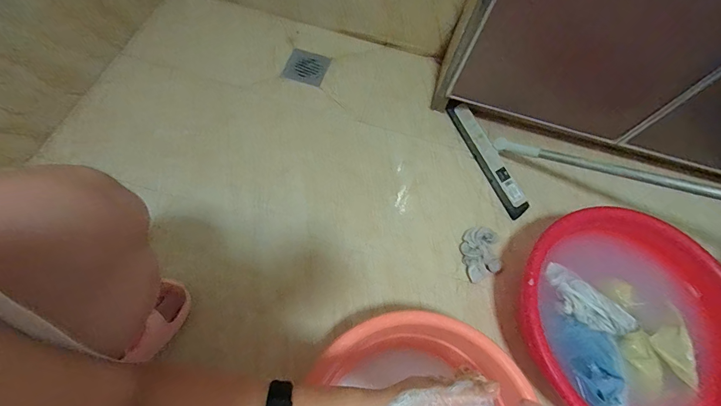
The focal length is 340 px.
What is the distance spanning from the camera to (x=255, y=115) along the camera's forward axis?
2.488ft

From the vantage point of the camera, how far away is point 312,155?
2.430ft

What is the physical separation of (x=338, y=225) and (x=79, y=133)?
24.45 inches

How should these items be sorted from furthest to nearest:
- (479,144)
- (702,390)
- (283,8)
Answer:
(283,8) > (479,144) > (702,390)

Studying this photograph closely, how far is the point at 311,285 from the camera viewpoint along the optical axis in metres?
0.621

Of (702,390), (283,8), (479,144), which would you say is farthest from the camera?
(283,8)

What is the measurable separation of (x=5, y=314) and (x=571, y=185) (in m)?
0.905

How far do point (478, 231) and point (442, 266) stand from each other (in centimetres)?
9.8

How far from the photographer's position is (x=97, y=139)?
0.760 m

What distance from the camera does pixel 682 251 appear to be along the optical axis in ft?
1.822

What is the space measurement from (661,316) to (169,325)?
0.803 metres

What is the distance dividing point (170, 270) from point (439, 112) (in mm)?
645

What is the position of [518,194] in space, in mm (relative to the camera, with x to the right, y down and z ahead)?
(325, -18, 694)

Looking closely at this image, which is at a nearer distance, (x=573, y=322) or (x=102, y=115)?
(x=573, y=322)

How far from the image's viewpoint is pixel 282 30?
0.839m

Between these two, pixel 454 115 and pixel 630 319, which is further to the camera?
pixel 454 115

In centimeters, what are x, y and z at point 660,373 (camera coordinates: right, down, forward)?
(46.7, 26.5, 52.5)

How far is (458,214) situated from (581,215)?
0.213 meters

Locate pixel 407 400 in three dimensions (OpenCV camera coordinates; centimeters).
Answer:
(4.2, 17.5, 30.0)

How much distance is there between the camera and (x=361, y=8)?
82.4 centimetres

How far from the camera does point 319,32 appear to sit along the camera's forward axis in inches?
34.09

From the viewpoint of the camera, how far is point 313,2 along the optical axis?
32.67 inches

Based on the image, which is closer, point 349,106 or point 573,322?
point 573,322
